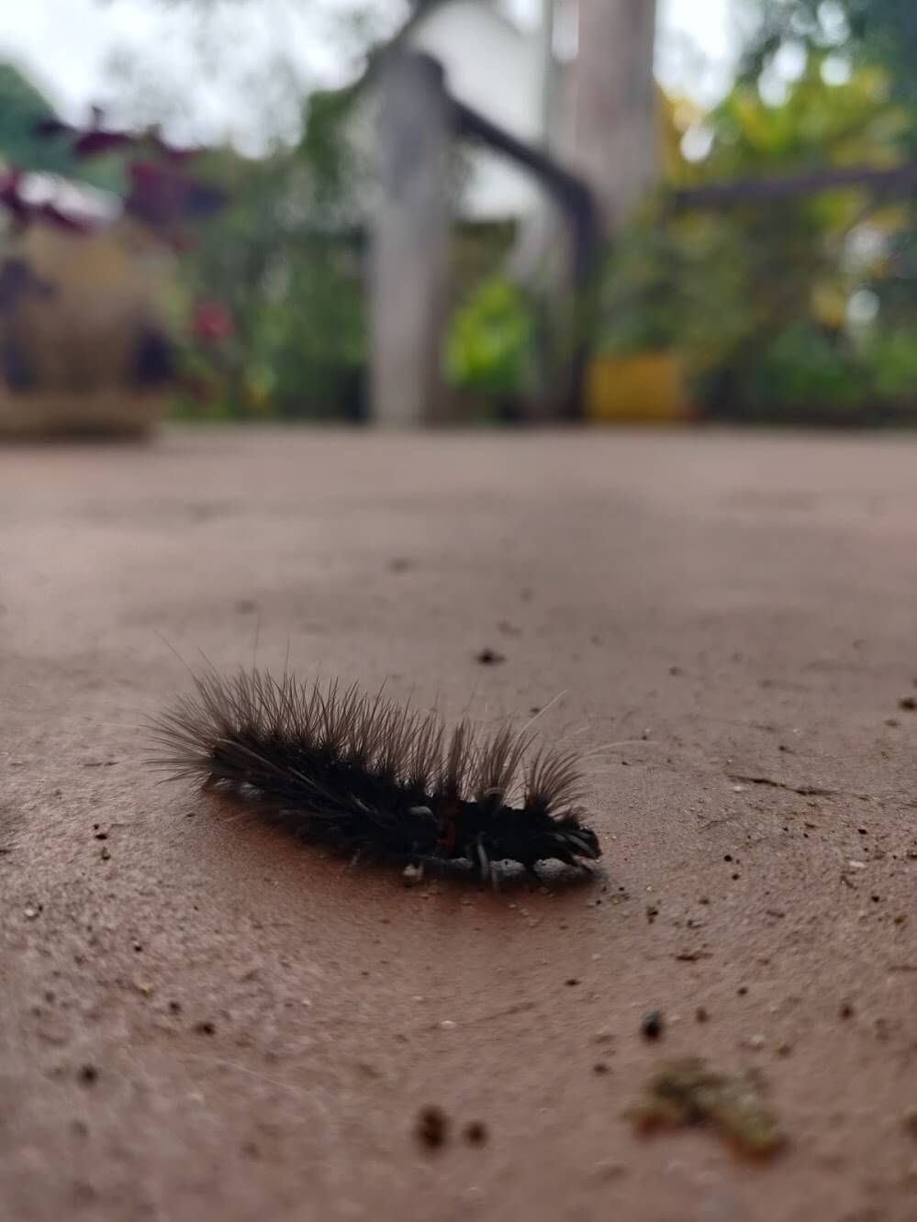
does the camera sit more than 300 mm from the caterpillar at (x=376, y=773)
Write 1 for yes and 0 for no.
0
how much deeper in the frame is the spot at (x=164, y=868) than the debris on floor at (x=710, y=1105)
30 mm.
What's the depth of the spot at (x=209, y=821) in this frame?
159 mm.
